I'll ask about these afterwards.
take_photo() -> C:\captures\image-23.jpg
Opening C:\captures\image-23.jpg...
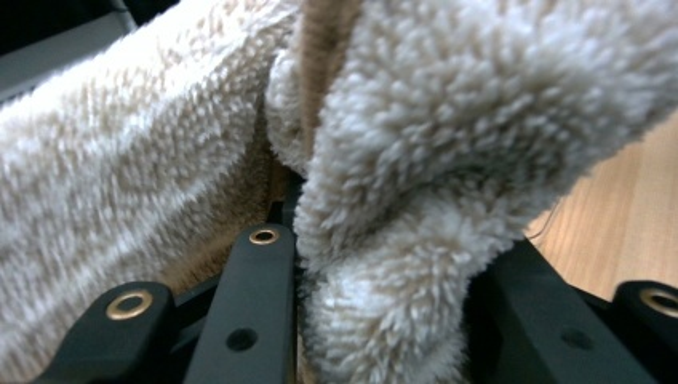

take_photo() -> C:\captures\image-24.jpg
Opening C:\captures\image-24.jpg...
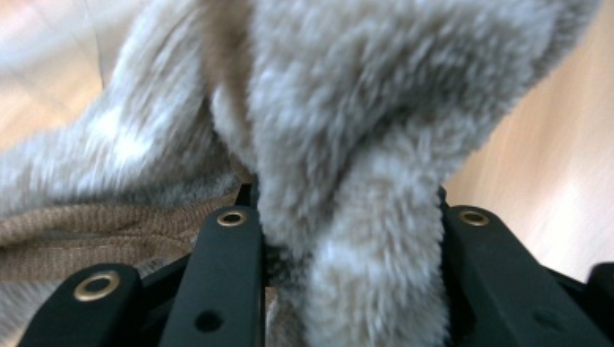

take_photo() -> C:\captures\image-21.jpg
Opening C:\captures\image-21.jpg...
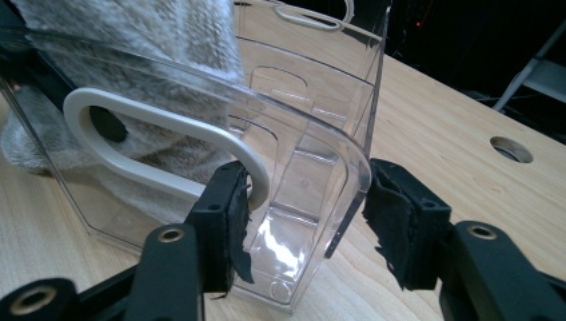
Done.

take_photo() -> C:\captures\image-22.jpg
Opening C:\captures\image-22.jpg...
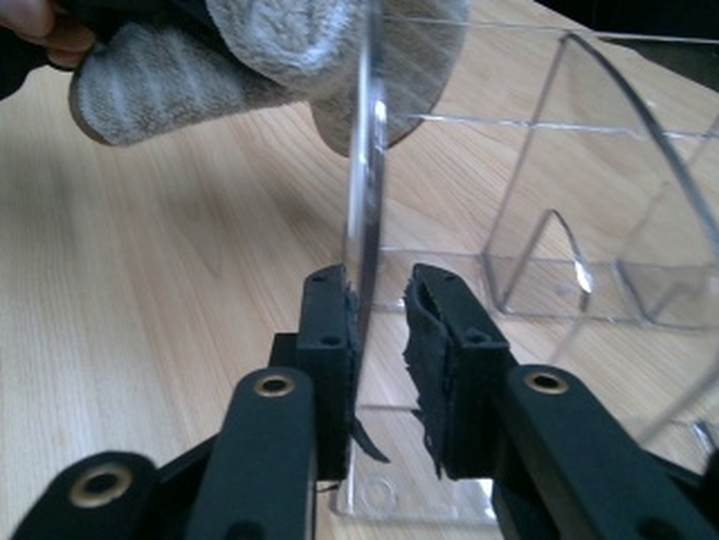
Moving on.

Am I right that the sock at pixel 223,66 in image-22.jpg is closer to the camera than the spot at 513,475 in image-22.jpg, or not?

no

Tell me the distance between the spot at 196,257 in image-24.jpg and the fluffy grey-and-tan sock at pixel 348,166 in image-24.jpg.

0.034 m

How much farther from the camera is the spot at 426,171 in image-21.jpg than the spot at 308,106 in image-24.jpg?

0.240 m

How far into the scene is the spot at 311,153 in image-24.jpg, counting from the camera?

0.066 m

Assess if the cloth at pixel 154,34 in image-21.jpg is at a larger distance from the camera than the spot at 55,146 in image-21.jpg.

no

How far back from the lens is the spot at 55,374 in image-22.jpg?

0.209 m

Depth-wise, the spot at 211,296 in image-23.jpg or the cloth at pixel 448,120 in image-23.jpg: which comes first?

the cloth at pixel 448,120 in image-23.jpg

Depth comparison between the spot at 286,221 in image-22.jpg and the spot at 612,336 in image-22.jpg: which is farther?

the spot at 286,221 in image-22.jpg

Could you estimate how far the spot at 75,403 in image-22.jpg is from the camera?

0.201 m

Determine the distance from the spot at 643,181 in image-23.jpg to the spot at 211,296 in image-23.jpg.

0.282 m

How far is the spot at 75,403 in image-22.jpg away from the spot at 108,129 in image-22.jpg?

0.115 m

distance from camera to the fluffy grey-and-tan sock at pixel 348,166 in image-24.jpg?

0.068 m

